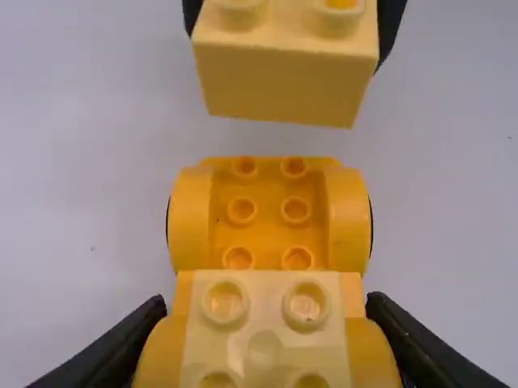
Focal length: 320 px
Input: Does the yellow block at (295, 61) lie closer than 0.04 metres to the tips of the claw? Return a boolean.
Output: false
